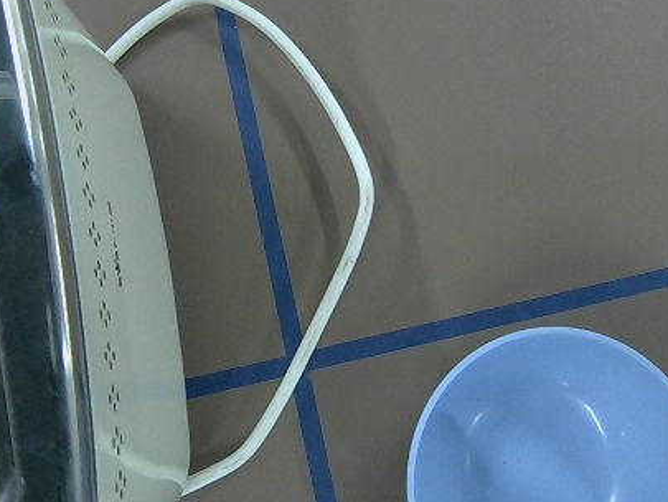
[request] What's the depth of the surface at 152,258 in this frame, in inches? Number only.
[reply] 13.6
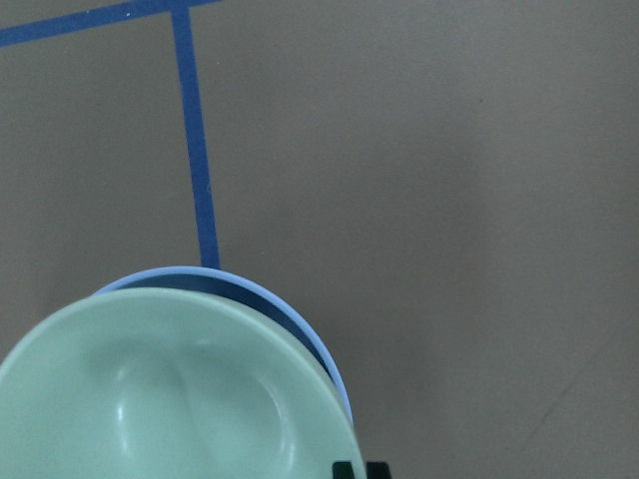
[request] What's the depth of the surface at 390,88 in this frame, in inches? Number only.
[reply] 9.2
